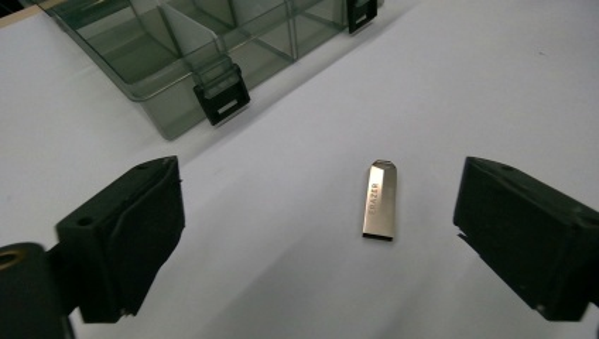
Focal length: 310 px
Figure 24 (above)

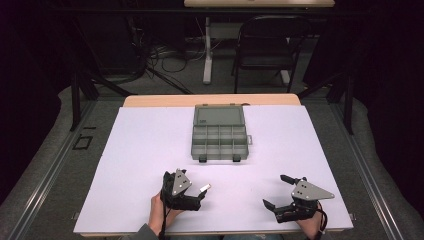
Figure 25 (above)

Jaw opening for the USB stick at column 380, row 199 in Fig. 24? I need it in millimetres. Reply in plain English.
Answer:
Probably around 12 millimeters.
